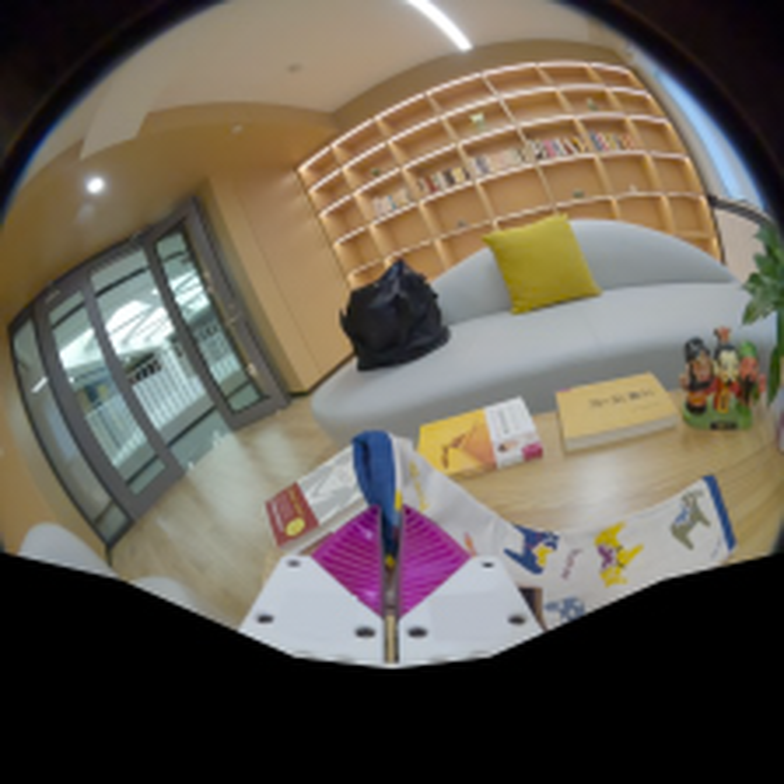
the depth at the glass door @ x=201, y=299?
234.3 cm
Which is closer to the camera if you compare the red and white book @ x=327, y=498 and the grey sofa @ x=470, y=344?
the red and white book
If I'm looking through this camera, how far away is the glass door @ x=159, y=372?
228.0 cm
